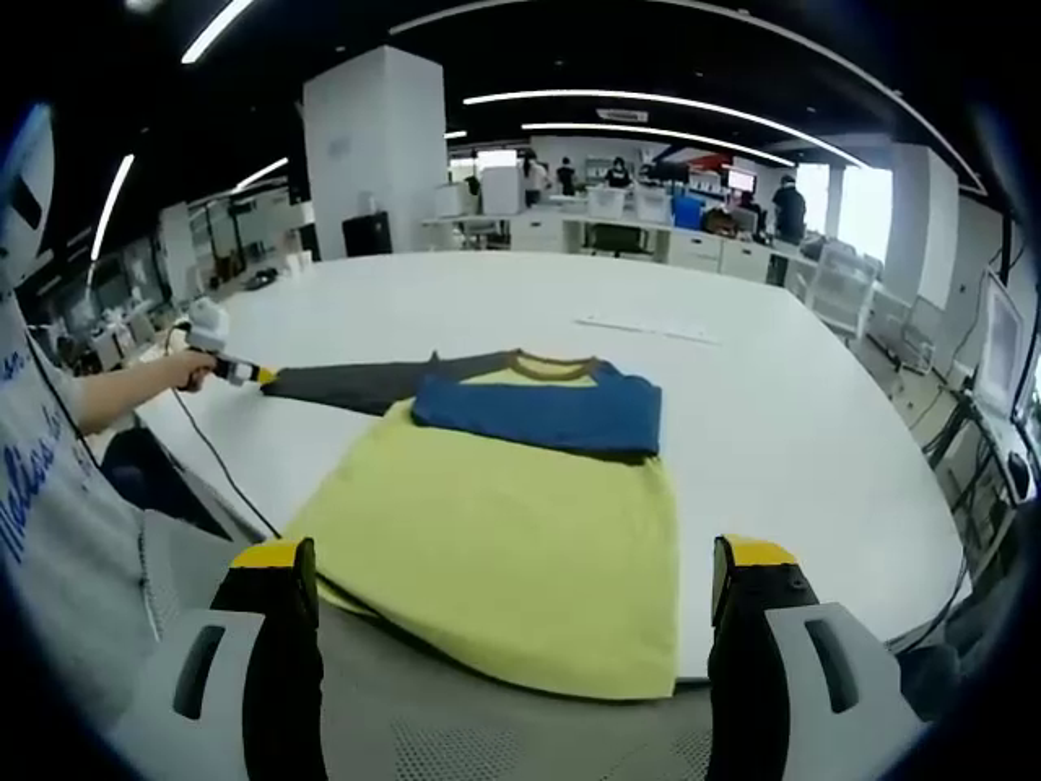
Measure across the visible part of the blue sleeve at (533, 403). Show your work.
Physical size ≈ 31.8 cm
Edge pixels: (417, 396), (661, 412)
Apparent size = sqrt((661 - 417)^2 + (412 - 396)^2) = 245 px
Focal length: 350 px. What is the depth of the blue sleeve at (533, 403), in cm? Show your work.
Distance = focal length * physical size / apparent size = 350 * 31.8 / 245 = 45.4 cm
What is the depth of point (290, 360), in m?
0.59
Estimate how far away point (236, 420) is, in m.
0.43
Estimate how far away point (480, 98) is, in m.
3.70
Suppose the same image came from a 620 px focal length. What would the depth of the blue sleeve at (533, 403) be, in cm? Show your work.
Distance = focal length * physical size / apparent size = 620 * 31.8 / 245 = 80.5 cm
